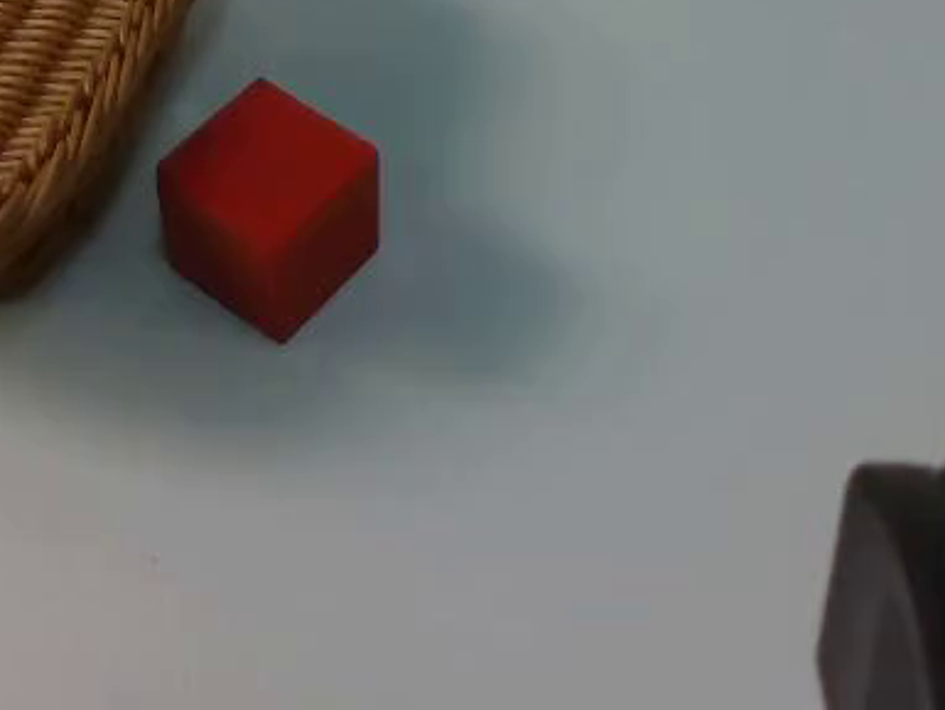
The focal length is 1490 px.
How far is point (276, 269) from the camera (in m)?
0.430
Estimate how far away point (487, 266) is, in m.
0.475
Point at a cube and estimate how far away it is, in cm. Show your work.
Position in the image: (271, 207)
Edges: (181, 141), (358, 269)
Size in pixels = √((358 − 181)² + (269 − 141)²) = 218 px
Real size ≈ 6.9 cm
Depth = focal length × real size ÷ size in pixels = 1490 × 6.9 ÷ 218 = 47.2 cm
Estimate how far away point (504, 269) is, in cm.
47.4
